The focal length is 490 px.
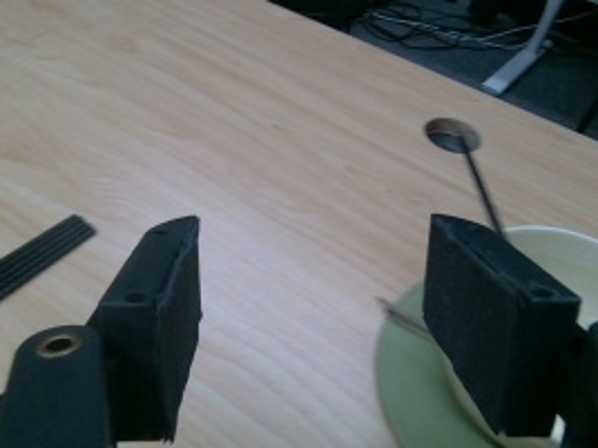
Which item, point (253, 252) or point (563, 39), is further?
point (563, 39)

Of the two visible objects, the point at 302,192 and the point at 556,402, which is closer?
the point at 556,402

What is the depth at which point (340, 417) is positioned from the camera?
25.8cm

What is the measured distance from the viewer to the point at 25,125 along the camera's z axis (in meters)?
0.380

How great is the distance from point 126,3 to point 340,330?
1.482 feet

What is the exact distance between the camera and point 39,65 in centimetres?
43.6

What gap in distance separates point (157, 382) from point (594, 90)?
2039 millimetres

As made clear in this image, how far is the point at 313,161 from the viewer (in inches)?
15.35

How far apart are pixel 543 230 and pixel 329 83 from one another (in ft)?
0.864

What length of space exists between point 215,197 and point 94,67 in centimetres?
20.4

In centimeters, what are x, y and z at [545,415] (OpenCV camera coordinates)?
(3.7, 2.9, 7.5)

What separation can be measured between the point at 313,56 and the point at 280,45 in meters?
0.039

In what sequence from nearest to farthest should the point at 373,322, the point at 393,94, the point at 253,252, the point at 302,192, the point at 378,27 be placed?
the point at 373,322 < the point at 253,252 < the point at 302,192 < the point at 393,94 < the point at 378,27

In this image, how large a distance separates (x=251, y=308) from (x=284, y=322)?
2.2 centimetres

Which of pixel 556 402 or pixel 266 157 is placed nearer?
pixel 556 402

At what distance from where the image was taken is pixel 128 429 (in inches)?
2.81

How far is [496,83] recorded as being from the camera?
1.665m

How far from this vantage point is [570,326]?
70 millimetres

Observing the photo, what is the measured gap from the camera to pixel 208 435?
24.4 centimetres

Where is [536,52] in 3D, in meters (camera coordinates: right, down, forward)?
(0.865, -0.627, 1.803)

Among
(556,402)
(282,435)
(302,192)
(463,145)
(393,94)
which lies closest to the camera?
(556,402)

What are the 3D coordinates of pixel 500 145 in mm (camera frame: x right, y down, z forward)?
(175, -68, 431)

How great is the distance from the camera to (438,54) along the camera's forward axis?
1.801 m
